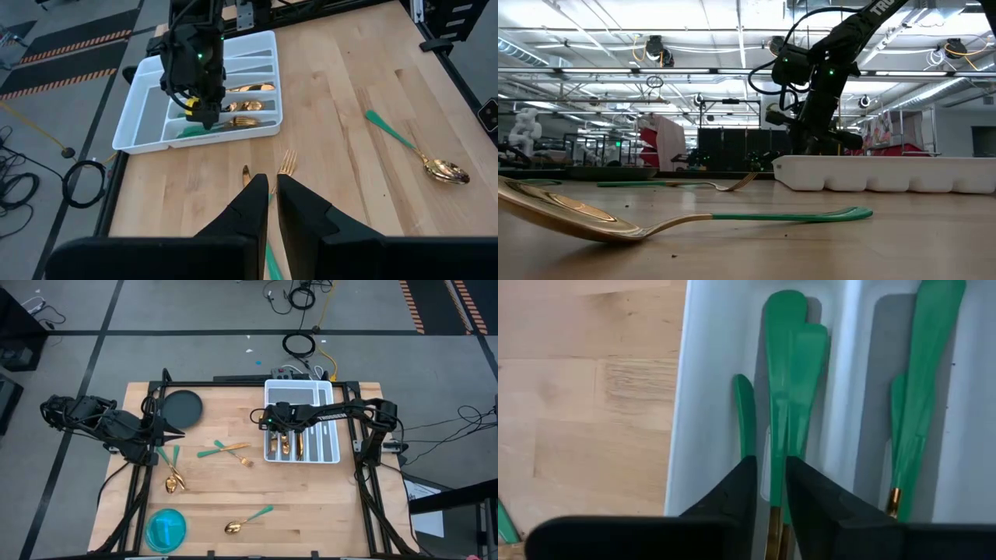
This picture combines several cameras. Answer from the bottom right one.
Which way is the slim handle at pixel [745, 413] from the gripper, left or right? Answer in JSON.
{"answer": "left"}

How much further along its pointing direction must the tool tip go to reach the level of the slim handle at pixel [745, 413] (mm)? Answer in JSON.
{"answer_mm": 21}

